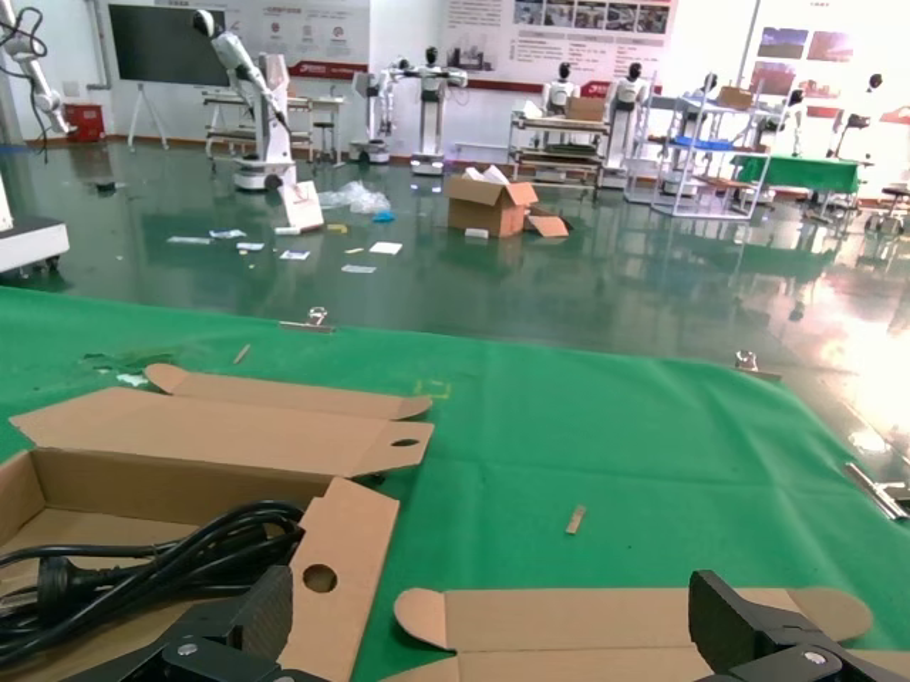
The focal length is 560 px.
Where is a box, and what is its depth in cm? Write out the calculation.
Position in the image: (491, 206)
Opposite edges: (449, 204), (523, 211)
Apparent size = sqrt((523 - 449)^2 + (211 - 204)^2) = 74 px
True size ≈ 55.0 cm
Distance from the camera = focal length * true size / apparent size = 560 * 55.0 / 74 = 416.2 cm
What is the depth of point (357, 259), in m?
3.473
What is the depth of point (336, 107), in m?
5.559
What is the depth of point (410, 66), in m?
5.470
